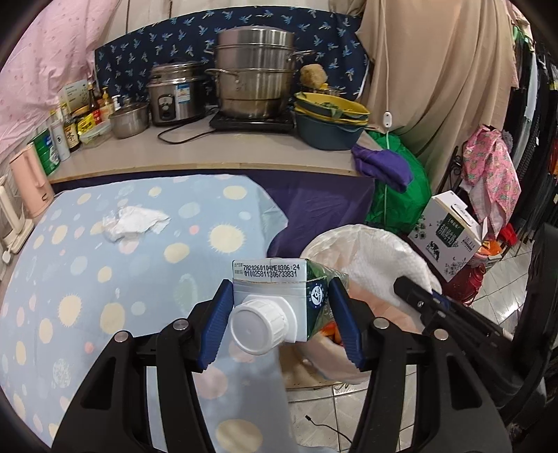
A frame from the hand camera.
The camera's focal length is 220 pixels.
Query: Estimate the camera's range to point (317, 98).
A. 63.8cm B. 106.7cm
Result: A. 63.8cm
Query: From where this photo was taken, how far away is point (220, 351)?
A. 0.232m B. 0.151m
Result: A. 0.232m
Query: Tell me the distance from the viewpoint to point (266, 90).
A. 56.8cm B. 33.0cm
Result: A. 56.8cm
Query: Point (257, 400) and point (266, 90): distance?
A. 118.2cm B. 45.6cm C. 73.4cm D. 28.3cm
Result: C. 73.4cm
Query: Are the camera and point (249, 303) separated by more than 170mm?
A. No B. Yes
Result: A. No
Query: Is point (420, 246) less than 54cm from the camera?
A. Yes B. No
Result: B. No
